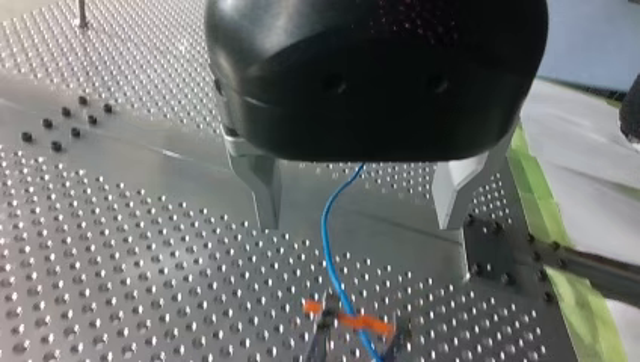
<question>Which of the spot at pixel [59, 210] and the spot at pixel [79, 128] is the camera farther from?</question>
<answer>spot at pixel [79, 128]</answer>
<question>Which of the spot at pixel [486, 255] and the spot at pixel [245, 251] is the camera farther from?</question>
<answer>spot at pixel [486, 255]</answer>
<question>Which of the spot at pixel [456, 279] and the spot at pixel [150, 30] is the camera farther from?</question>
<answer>spot at pixel [150, 30]</answer>
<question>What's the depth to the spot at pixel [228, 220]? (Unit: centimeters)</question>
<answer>42.5</answer>
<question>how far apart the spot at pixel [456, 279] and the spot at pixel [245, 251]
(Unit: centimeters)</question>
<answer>20.1</answer>
